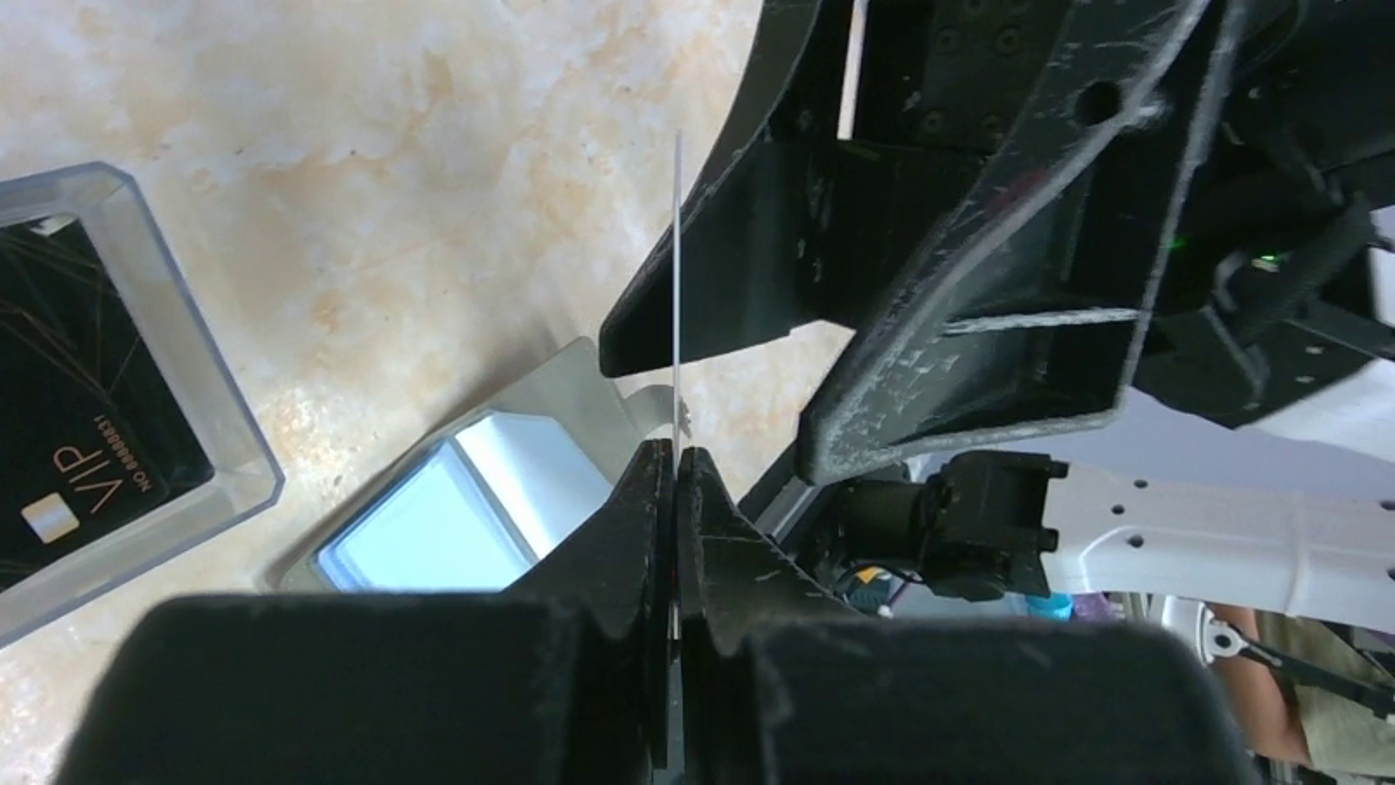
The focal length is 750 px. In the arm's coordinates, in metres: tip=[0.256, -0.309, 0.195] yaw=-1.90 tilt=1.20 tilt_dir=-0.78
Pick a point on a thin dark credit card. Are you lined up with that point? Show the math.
Thin dark credit card: pixel (40, 465)
Going straight down, the gripper lands at: (672, 466)
Offset right in the image ≈ -0.076 m
Offset up in the image ≈ -0.001 m
Image right, in the arm's axes = (cos(yaw), sin(yaw)) = (cos(-1.90), sin(-1.90)) = (-0.323, -0.946)
Image up, in the arm's axes = (-sin(yaw), cos(yaw)) = (0.946, -0.323)
Move = offset right × image right + offset up × image up = -0.076 × (-0.323, -0.946) + (-0.001) × (0.946, -0.323) = (0.024, 0.072) m
New position = tip + move = (0.256, -0.309) + (0.024, 0.072) = (0.280, -0.237) m
Distance to move = √(0.024² + 0.072²) = 0.076 m
Lined up (within 0.02 m)? 0.076 ≥ 0.02, so no
